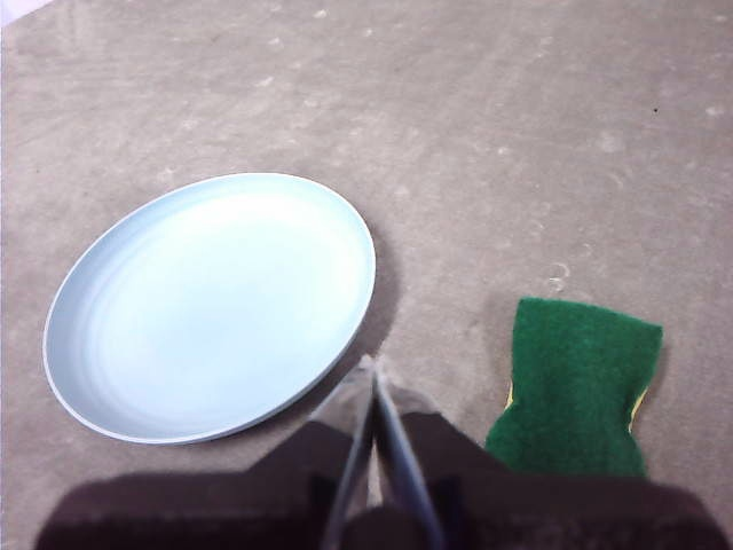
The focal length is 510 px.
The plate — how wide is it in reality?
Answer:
Looks like 0.194 meters.
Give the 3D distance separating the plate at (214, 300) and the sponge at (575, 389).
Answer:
It comes to 0.217 meters.
